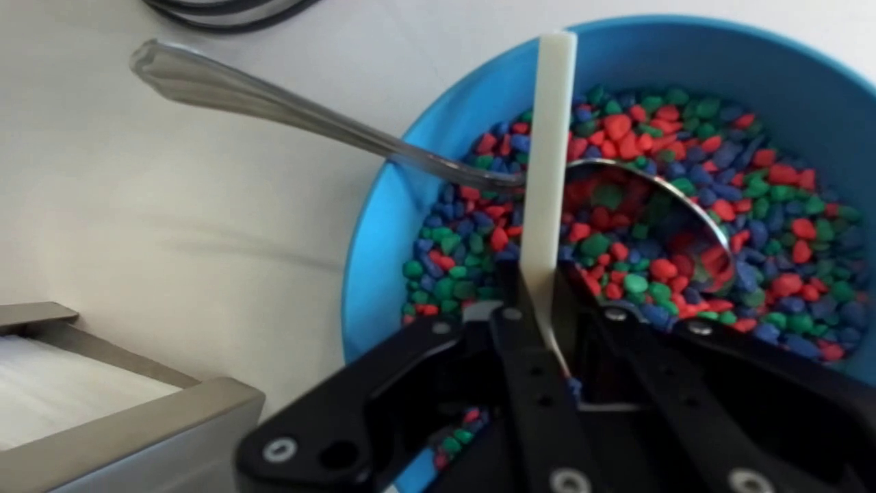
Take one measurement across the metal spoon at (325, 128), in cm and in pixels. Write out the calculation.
Physical span ≈ 11.1 cm
Edge pixels: (132, 56), (493, 191)
Span in pixels = √((493 - 132)² + (191 - 56)²) = 385 px
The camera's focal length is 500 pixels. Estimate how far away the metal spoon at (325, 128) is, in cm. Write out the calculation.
Depth = focal length · physical span / span in pixels = 500 · 11.1 / 385 = 14.4 cm
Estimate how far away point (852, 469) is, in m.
0.090
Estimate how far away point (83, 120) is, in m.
0.269
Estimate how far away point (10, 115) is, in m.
0.280
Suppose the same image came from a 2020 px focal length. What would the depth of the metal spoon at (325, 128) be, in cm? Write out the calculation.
Depth = focal length · physical span / span in pixels = 2020 · 11.1 / 385 = 58.2 cm
